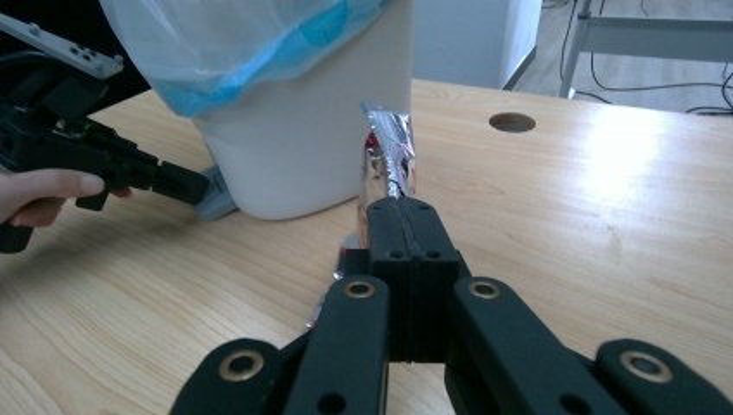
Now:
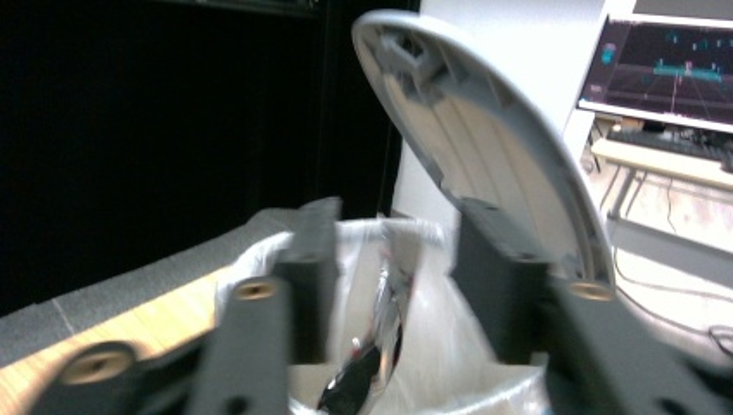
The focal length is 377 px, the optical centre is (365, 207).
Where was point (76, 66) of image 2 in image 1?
out of view
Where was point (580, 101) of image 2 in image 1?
out of view
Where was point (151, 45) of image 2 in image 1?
out of view
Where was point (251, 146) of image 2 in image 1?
hidden
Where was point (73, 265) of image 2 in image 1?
hidden
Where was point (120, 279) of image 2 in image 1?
hidden
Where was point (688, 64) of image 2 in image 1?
out of view
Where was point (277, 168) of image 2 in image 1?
hidden
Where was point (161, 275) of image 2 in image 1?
hidden
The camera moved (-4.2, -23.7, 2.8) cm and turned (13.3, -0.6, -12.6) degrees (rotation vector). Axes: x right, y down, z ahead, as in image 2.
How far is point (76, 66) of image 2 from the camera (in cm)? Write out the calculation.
Same point in image 1: out of view, so can't triangulate
Depth by eye ~ 106.3 cm
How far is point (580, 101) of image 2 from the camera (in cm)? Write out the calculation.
Same point in image 1: out of view, so can't triangulate
Depth by eye ~ 149.8 cm
